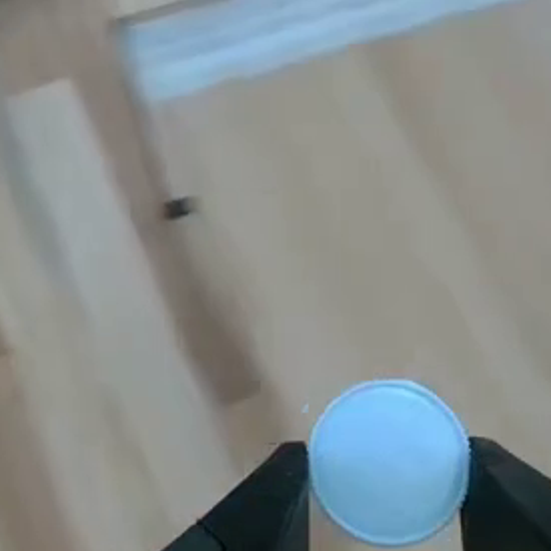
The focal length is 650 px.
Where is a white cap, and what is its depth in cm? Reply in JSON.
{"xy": [391, 439], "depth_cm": 10.1}
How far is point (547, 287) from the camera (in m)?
0.243
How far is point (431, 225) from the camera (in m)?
0.251
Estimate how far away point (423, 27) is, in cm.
28.7
